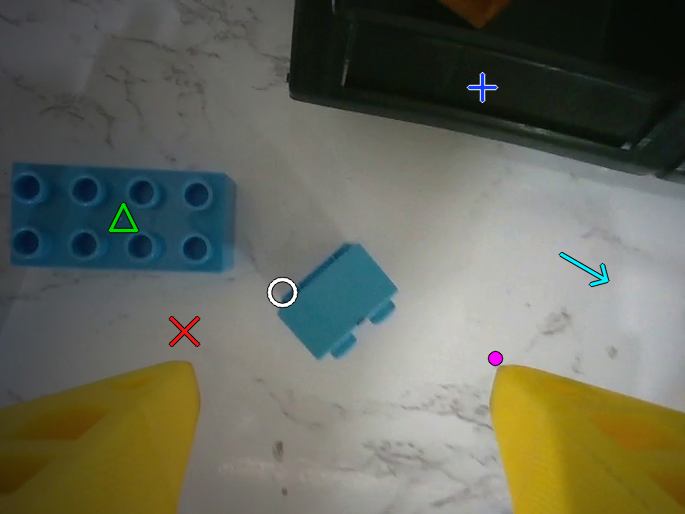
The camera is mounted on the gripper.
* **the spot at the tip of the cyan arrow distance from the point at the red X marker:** 16 centimeters.
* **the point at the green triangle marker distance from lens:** 13 centimeters.
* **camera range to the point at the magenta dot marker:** 16 centimeters.
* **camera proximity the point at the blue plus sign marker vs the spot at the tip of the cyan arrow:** The point at the blue plus sign marker.
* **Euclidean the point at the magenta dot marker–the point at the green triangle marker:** 14 centimeters.
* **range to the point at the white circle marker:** 15 centimeters.
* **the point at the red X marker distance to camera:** 15 centimeters.
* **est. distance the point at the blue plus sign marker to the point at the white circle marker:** 9 centimeters.
